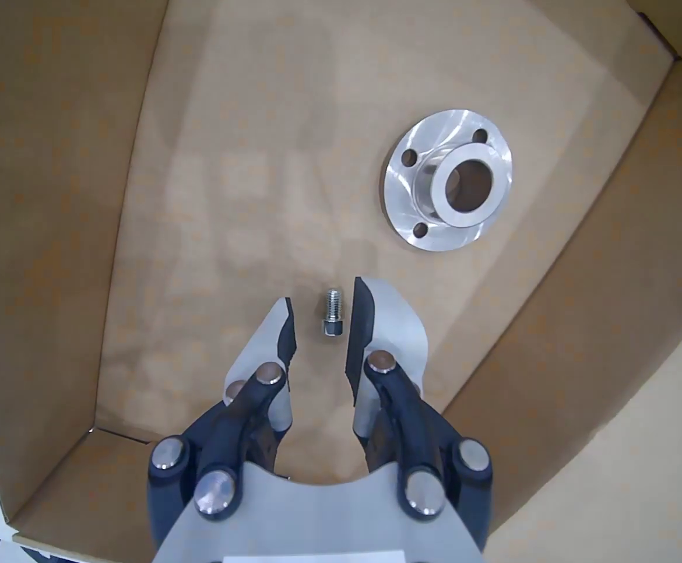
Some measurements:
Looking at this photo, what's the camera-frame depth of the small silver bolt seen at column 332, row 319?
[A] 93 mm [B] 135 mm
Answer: [B]
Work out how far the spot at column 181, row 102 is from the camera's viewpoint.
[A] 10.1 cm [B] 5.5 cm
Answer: [A]
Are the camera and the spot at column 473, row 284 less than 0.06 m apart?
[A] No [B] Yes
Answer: [A]
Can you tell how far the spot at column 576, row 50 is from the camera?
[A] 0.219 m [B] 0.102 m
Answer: [B]
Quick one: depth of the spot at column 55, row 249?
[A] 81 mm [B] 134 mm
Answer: [A]
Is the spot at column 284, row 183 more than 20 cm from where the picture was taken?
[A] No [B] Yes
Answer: [A]
